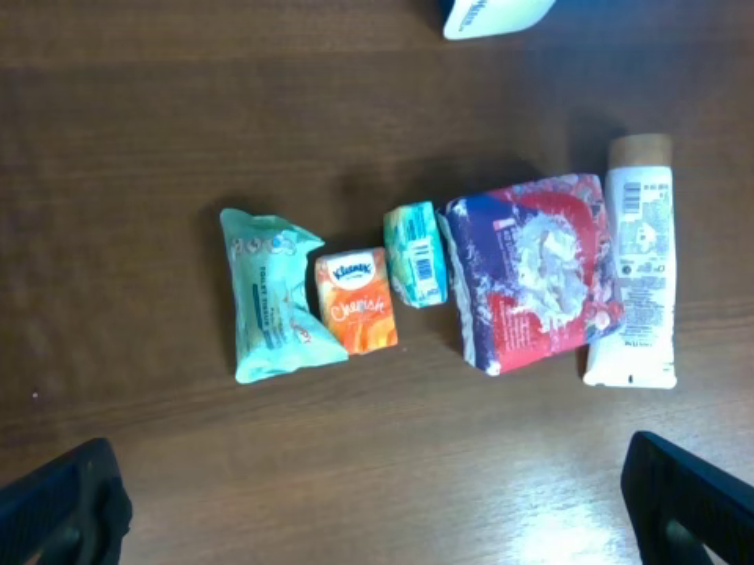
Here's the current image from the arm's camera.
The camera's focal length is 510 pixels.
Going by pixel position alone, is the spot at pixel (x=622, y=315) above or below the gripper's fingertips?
above
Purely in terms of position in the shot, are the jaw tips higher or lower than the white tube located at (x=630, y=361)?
lower
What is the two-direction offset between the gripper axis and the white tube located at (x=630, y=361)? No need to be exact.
right: 218 millimetres, then down: 179 millimetres
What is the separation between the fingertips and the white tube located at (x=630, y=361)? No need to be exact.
404 millimetres
